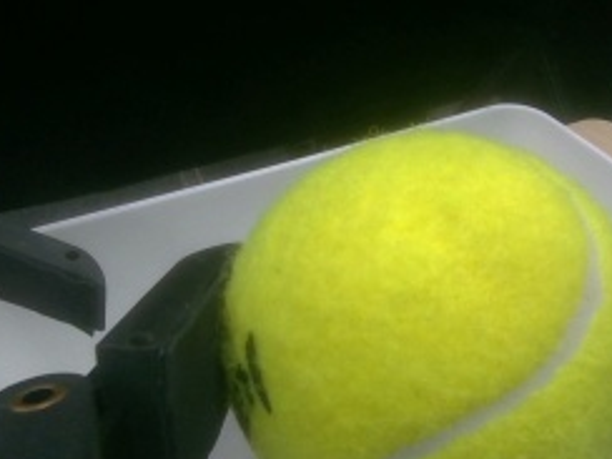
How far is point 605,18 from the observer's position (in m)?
1.198

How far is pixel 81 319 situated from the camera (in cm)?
14.9

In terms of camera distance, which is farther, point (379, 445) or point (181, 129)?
point (181, 129)

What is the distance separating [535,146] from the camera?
279 millimetres

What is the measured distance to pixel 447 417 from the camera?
0.062m

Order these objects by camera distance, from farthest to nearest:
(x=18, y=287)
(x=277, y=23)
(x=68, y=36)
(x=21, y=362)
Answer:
(x=277, y=23) > (x=68, y=36) > (x=21, y=362) > (x=18, y=287)

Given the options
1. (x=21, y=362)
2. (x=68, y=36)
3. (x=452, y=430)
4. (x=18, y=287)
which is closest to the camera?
(x=452, y=430)

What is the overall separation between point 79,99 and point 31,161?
0.178m

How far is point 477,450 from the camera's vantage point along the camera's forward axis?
6.1 centimetres

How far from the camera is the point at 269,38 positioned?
1.227 m

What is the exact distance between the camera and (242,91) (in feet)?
4.241

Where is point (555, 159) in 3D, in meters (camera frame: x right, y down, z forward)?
(0.129, -0.036, 0.268)

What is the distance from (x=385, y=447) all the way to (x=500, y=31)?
1572 mm

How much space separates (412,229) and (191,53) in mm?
1205

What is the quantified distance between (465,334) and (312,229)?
0.078 ft

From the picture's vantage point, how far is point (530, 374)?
6.2 centimetres

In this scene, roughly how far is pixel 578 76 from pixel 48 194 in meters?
1.309

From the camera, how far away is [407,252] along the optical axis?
67 mm

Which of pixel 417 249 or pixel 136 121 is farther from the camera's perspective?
pixel 136 121

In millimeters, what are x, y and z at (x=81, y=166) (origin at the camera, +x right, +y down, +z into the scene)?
(-486, -137, 1272)

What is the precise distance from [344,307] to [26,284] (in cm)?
10.7

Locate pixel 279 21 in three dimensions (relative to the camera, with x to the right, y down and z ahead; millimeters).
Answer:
(-52, -452, 1208)

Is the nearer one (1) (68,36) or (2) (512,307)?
(2) (512,307)
